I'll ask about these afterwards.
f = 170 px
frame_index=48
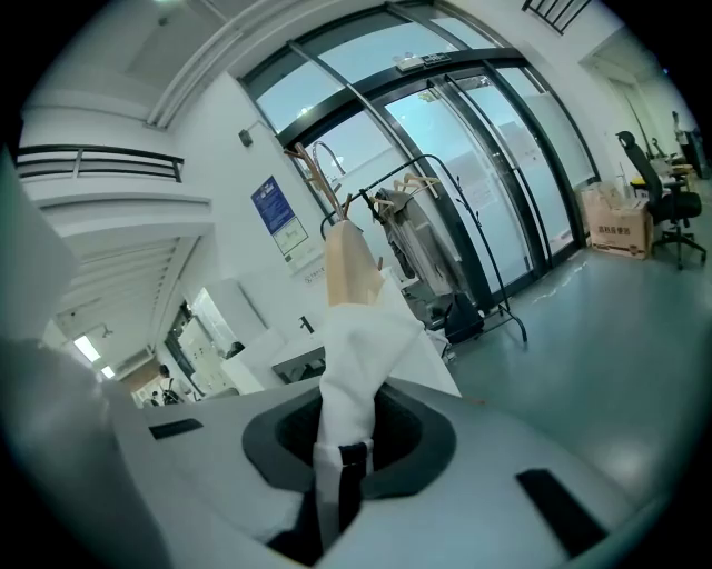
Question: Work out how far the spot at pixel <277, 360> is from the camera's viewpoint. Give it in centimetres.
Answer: 134cm.

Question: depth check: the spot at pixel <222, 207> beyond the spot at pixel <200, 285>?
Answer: No.

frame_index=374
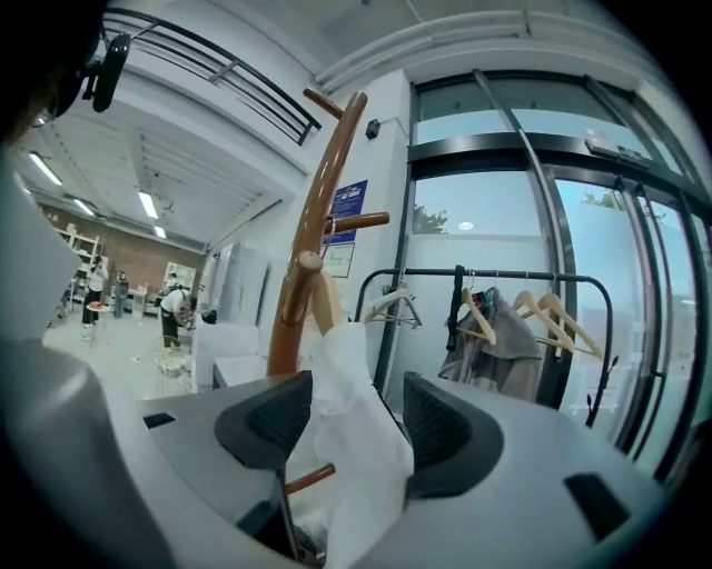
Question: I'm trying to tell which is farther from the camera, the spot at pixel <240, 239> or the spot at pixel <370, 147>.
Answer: The spot at pixel <240, 239>.

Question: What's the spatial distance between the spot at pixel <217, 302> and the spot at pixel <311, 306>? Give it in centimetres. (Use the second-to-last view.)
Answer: 90cm.

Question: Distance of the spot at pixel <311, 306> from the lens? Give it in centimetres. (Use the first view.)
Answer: 152cm.

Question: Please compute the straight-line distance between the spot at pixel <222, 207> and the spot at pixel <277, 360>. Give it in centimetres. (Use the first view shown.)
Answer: 169cm.

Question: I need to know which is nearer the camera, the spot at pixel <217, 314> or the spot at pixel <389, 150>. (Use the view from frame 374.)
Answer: The spot at pixel <389, 150>.

